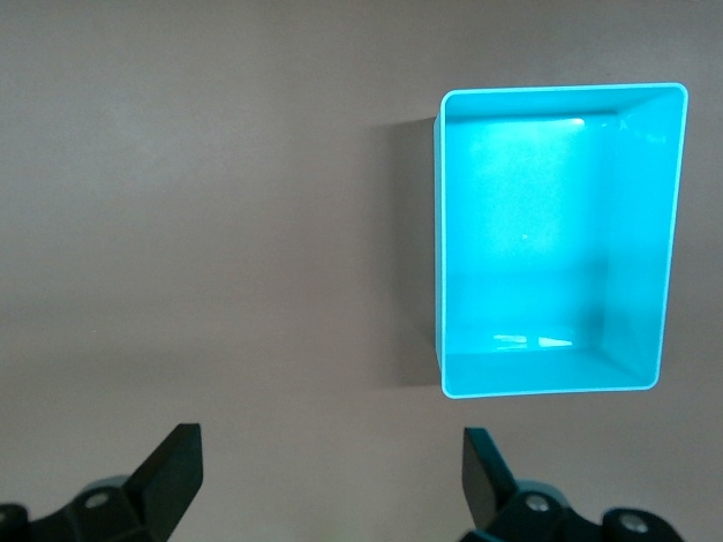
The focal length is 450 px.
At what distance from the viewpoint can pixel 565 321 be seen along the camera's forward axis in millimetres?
571

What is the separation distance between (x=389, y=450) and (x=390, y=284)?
234 mm

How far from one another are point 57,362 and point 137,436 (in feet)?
0.468

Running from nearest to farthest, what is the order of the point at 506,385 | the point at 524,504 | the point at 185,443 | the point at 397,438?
the point at 524,504
the point at 185,443
the point at 506,385
the point at 397,438

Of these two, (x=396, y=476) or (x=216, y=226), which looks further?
(x=396, y=476)

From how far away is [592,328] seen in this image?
22.58 inches

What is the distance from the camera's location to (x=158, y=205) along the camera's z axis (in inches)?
21.37

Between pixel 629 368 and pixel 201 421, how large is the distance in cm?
54.3

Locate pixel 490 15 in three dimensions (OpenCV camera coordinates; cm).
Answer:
(14.7, -29.0, 50.2)

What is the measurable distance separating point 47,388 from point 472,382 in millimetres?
549

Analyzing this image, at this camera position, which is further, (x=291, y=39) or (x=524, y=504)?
(x=291, y=39)

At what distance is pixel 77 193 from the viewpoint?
53.9cm

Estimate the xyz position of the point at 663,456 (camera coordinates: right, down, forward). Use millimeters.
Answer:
(423, 259, 612)

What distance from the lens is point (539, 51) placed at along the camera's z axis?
0.509 metres

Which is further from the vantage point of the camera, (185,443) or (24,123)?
(24,123)

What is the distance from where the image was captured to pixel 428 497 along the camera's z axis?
0.623m

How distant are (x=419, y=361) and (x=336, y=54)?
388 mm

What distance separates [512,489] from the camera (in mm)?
113

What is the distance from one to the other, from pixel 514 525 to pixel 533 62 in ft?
1.761

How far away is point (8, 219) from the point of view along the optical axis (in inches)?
21.47

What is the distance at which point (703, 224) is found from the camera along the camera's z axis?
0.549 meters

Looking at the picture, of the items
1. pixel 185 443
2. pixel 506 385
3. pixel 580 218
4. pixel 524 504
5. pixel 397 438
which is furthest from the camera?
pixel 397 438

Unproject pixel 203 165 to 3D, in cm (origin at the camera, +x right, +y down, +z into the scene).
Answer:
(-18.9, -12.6, 53.4)
